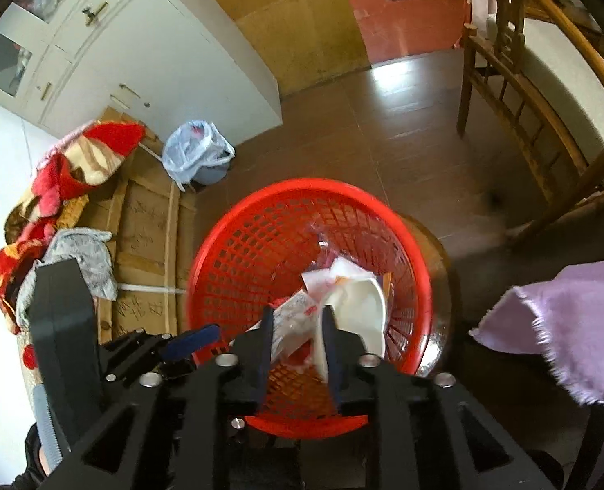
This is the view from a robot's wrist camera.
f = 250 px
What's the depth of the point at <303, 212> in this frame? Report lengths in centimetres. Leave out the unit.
24.3
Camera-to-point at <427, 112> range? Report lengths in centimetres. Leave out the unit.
81.5
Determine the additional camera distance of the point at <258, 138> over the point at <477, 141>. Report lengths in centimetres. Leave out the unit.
37.6
